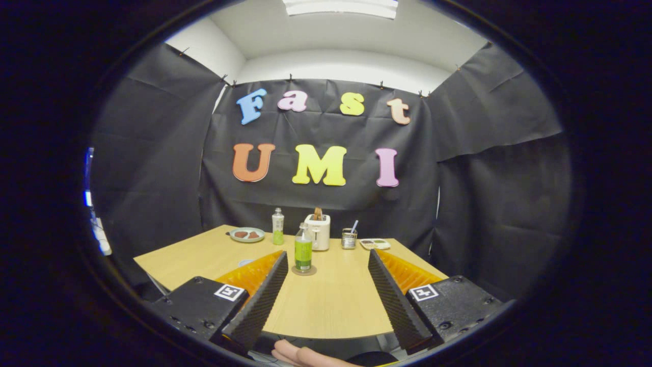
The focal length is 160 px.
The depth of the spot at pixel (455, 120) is 32 inches.
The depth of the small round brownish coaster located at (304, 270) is 20 inches.
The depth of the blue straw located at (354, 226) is 34 inches.
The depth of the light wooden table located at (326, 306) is 12 inches.
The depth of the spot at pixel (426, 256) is 39 inches.
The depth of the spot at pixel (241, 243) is 27 inches.
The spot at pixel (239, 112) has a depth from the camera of 42 inches.
